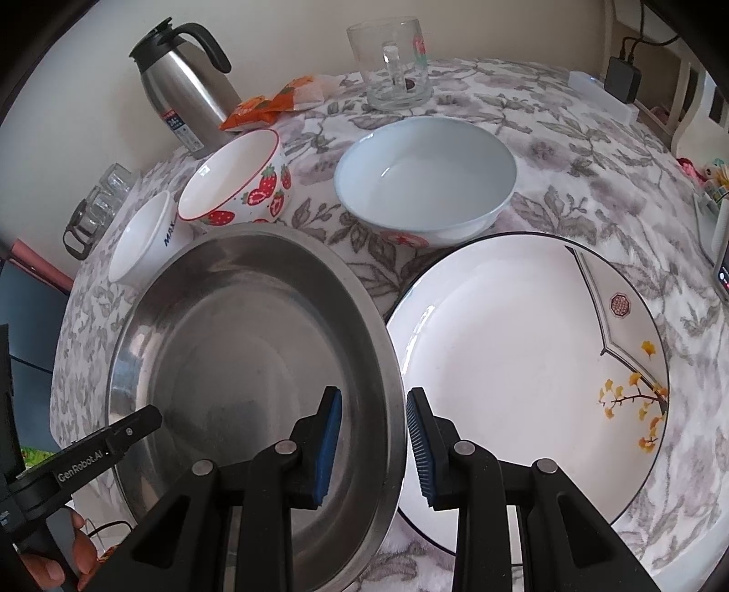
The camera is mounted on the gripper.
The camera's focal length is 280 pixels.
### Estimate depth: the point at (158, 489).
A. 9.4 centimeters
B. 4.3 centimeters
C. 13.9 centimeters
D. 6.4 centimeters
C

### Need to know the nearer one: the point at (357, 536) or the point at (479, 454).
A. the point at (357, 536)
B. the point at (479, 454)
B

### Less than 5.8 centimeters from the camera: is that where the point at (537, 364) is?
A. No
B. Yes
A

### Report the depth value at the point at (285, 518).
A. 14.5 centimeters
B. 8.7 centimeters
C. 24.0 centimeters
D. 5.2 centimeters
D

